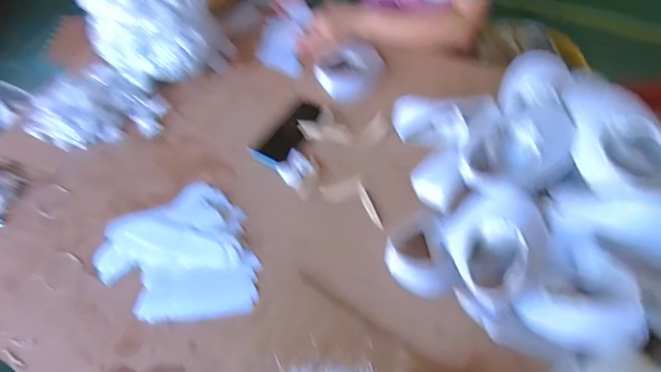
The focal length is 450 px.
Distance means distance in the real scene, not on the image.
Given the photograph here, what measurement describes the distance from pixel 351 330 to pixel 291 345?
0.274 ft

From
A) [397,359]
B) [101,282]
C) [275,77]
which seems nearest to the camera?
[397,359]

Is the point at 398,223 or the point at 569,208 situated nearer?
the point at 569,208

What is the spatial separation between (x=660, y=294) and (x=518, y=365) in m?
0.183

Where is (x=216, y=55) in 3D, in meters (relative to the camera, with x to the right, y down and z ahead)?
(-0.222, -0.252, 0.864)

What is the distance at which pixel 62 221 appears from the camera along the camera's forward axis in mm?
735

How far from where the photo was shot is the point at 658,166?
1.774 feet

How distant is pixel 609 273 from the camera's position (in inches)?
20.76

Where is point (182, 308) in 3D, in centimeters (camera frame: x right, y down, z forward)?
(-21.2, 17.5, 64.0)

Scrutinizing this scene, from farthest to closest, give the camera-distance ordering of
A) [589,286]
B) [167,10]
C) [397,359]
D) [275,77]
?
[275,77]
[167,10]
[397,359]
[589,286]

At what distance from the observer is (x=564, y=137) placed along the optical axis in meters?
0.618

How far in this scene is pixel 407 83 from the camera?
1005 millimetres

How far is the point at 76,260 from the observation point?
0.686 meters

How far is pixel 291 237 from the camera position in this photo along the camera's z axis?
27.39 inches

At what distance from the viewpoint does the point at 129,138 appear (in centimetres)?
80.5

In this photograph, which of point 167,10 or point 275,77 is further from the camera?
point 275,77

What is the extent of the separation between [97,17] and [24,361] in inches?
23.40

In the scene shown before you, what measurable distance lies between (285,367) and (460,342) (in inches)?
9.23

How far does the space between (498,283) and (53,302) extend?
2.051ft

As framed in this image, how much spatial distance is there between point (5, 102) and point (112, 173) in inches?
27.83

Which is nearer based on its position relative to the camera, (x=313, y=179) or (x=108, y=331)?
(x=108, y=331)

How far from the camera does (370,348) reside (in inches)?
23.41

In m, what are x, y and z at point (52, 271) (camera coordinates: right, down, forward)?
(-0.426, 0.130, 0.683)
